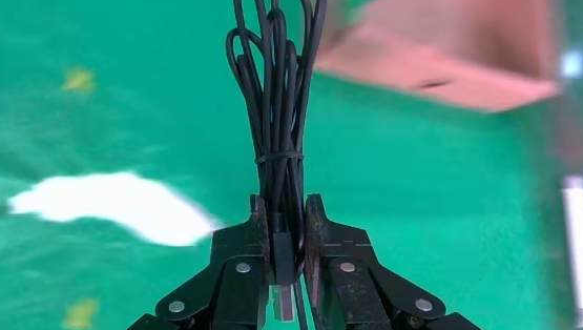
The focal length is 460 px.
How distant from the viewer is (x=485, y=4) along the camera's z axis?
413mm

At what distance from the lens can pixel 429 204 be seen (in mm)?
347

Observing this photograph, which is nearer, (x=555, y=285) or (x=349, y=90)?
(x=349, y=90)

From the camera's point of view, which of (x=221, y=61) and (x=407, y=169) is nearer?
(x=221, y=61)

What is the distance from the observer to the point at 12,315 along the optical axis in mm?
213

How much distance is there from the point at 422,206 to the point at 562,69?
22.4cm

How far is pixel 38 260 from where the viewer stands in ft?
0.73

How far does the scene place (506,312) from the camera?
35.9 centimetres

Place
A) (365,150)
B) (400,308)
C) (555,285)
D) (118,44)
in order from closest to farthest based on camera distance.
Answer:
(400,308) → (118,44) → (365,150) → (555,285)

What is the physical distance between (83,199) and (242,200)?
0.09m

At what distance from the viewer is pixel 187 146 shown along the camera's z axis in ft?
0.90

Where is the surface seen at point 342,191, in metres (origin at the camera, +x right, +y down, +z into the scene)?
(0.034, 0.019, 0.316)

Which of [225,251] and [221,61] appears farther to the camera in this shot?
[221,61]

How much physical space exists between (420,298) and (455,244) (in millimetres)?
267

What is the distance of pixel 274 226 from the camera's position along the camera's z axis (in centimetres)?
14.5

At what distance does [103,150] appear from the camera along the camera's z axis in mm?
251

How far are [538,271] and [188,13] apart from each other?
33.6 centimetres

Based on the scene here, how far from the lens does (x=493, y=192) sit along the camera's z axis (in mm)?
379

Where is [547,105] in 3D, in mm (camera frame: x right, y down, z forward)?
(228, -52, 432)

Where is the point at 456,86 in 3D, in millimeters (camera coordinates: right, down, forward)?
(119, -56, 349)

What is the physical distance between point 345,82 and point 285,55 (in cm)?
19.4

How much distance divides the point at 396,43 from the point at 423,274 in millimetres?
160

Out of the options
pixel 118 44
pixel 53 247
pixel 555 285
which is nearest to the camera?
pixel 53 247
